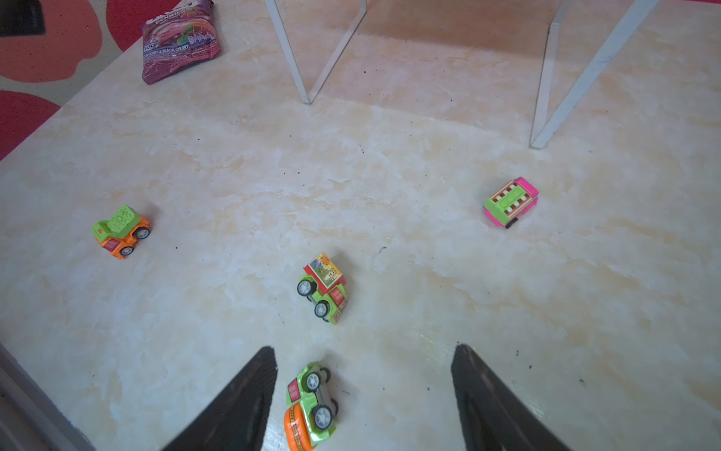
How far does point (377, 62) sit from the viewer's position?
36.3 cm

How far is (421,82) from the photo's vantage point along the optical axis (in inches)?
13.20

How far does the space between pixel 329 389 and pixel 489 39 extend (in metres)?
0.441

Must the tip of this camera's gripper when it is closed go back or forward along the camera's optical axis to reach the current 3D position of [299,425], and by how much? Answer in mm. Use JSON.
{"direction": "forward", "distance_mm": 87}

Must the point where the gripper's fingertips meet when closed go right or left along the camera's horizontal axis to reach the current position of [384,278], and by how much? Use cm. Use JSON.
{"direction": "right", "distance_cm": 2.1}

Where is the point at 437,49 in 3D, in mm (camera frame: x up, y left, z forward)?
(218, -104, 357)

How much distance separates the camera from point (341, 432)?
19.6 centimetres

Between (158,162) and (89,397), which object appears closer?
(89,397)

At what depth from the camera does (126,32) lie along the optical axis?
1.675ft

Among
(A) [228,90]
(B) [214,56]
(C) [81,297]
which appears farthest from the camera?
(B) [214,56]

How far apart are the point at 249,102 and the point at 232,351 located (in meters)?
0.305

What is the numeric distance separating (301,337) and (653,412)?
0.266m

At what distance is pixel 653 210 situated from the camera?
0.761 feet

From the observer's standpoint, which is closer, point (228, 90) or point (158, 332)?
point (158, 332)

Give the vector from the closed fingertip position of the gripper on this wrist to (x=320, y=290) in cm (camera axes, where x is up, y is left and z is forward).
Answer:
(-1.0, 3.6, 12.1)

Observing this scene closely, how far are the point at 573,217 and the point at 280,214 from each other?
0.296 metres

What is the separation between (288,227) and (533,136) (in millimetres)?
285

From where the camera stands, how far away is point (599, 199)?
0.242 m

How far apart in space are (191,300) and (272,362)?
0.220m

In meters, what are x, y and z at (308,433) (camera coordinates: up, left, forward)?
(-0.146, 0.040, 0.180)

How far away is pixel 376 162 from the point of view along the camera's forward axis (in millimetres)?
294

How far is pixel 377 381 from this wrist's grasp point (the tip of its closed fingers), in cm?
13.7

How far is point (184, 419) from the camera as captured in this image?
214mm

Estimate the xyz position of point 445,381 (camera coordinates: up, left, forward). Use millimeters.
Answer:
(-124, -65, 201)

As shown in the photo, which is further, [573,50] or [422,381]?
[573,50]

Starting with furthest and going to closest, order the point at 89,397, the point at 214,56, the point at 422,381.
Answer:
the point at 214,56 → the point at 89,397 → the point at 422,381

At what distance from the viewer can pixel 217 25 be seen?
45.9cm
